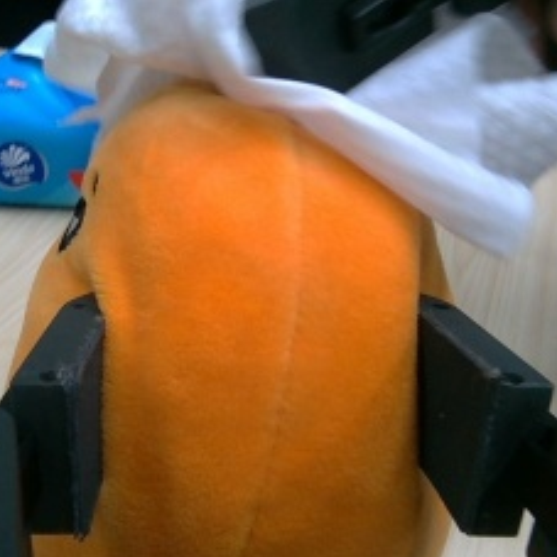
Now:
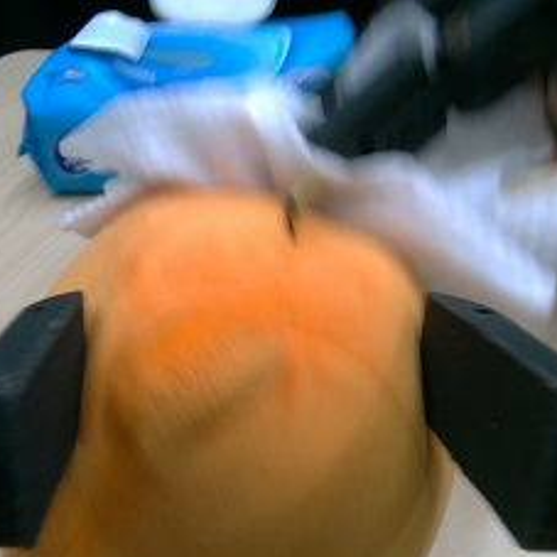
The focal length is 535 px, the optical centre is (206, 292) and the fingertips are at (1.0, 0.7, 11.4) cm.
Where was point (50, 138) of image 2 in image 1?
out of view
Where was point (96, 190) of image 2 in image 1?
[36, 203]
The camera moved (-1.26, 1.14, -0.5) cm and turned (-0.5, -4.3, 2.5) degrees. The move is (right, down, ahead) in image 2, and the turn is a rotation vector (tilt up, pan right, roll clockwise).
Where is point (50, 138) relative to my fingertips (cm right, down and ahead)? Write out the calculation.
In image 1: out of view, so can't triangulate
Depth ≈ 31.6 cm
Right of the camera = (x − centre x) × depth / focal length = (50 − 206) × 31.6 / 535 = -9.2 cm
Down from the camera = (y − centre y) × depth / focal length = (138 − 292) × 31.6 / 535 = -9.1 cm
From the fingertips = (right, down, depth) − fingertips = (-9.2, -9.1, 31.6) − (1.0, 0.7, 11.4) = (-10.2, -9.8, 20.2) cm
Is that point where the fingertips would close? no
